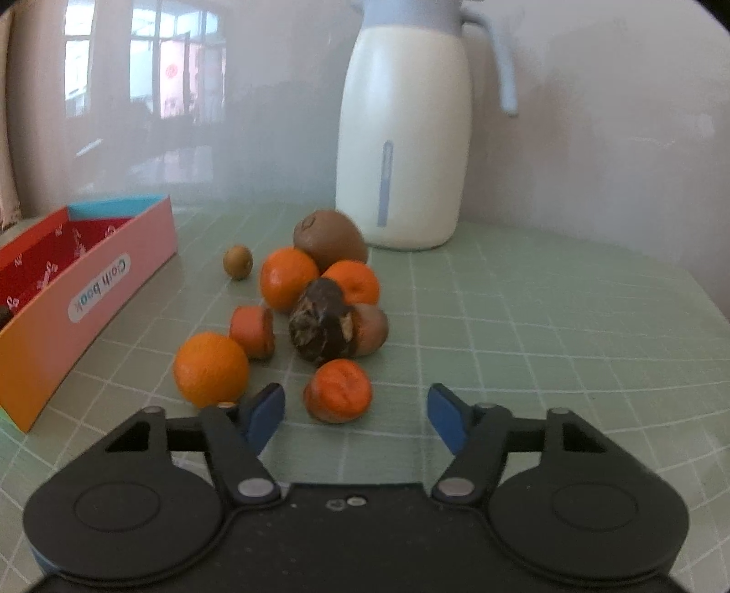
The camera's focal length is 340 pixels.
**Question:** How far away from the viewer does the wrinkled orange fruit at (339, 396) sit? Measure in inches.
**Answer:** 5.9

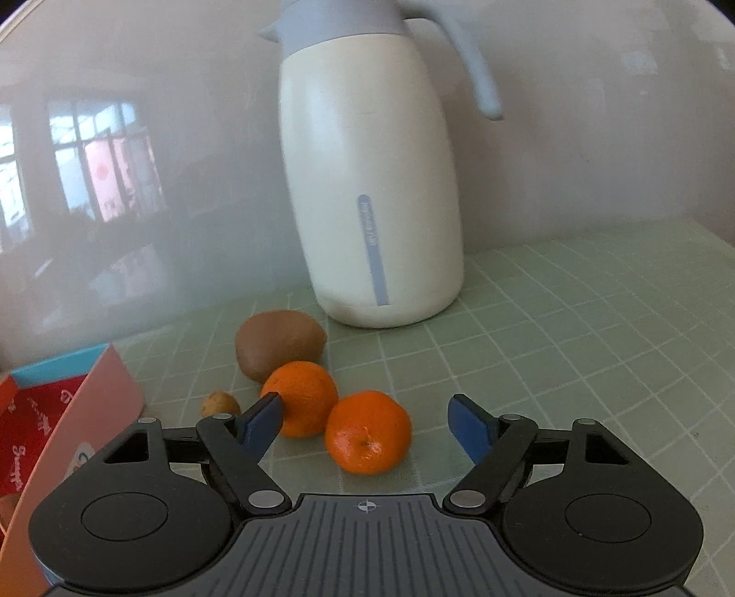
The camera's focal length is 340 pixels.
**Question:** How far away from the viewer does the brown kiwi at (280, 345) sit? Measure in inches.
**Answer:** 8.2

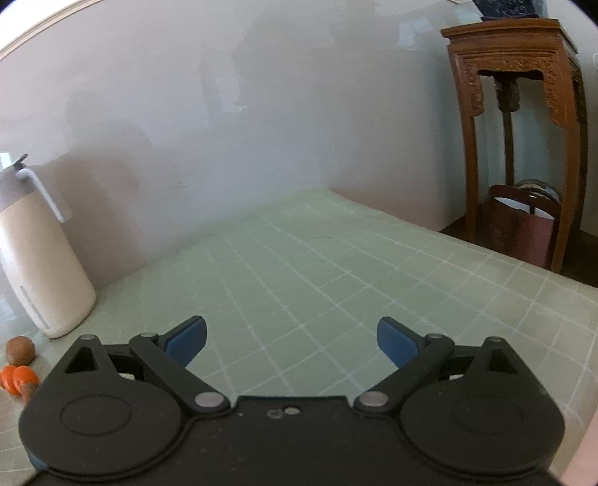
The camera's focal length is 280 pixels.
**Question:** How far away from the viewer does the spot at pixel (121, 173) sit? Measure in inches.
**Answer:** 15.1

